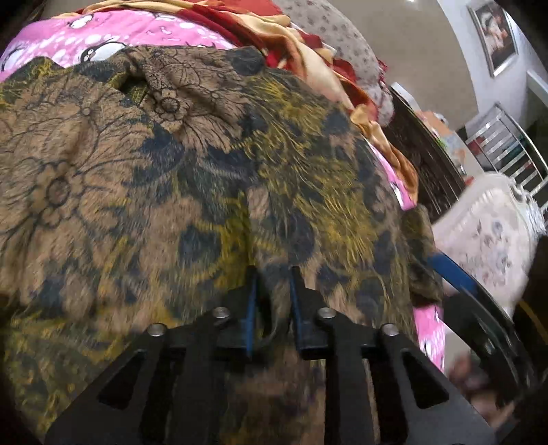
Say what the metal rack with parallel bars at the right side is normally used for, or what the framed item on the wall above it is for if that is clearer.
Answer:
The framed item is for displaying a picture
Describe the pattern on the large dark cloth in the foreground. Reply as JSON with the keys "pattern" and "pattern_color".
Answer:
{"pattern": "flowers and leaves", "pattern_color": "yellowish brown"}
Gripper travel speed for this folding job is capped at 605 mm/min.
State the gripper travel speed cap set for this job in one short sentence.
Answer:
The gripper travel speed is capped at 605 mm/min.
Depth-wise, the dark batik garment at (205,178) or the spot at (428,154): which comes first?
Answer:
dark batik garment
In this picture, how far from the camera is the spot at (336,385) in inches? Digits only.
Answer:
1.8
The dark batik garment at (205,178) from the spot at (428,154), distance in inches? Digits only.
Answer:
49.5
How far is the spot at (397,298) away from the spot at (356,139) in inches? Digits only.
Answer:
8.4
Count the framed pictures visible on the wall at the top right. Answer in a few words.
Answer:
One framed picture
